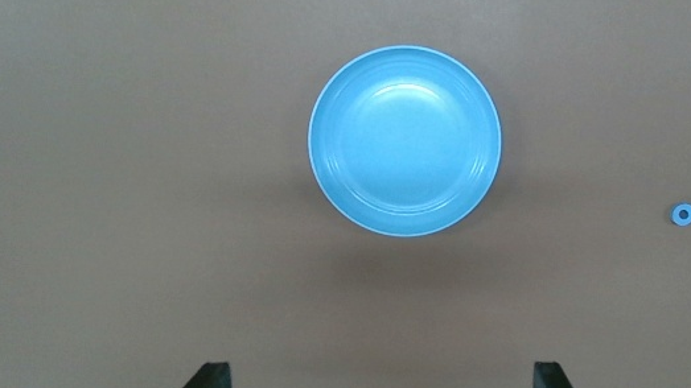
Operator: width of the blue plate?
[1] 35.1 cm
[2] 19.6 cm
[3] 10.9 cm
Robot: [2]
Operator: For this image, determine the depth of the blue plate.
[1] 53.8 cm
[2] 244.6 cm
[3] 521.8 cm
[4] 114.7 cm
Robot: [1]
